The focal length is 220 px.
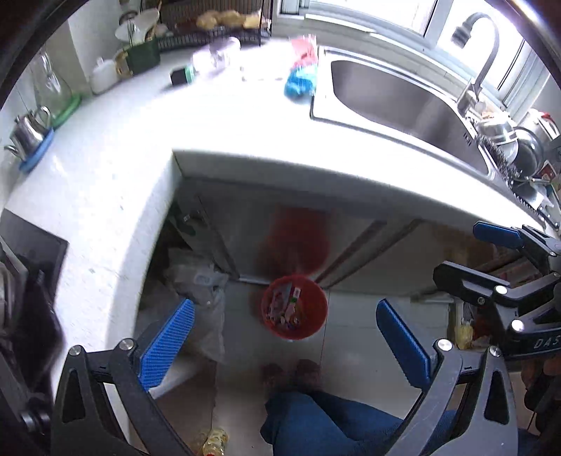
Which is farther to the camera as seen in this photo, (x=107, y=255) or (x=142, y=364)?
(x=107, y=255)

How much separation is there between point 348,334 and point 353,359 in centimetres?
12.3

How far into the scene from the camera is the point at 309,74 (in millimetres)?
274

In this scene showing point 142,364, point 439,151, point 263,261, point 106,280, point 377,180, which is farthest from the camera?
point 263,261

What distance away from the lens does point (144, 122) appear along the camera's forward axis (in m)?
0.225

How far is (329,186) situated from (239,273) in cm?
65.2

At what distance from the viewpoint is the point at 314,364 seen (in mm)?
794

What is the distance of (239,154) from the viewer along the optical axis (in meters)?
0.213

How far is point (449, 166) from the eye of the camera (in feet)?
0.797

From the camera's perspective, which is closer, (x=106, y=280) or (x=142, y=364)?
(x=142, y=364)

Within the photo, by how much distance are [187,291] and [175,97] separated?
0.574m

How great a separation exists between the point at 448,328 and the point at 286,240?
1.210 meters

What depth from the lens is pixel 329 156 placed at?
0.704 feet

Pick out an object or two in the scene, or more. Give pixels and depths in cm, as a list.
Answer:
- blue wad (298,82): 26.5 cm
- red bin (293,308): 83.3 cm
- white counter (217,116): 23.2 cm

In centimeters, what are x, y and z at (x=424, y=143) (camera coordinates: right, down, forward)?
(21.1, -13.8, 25.0)

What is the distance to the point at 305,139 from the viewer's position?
0.730ft

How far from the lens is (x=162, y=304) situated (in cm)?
48.2

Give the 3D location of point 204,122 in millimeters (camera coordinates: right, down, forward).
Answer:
(-99, -140, 226)
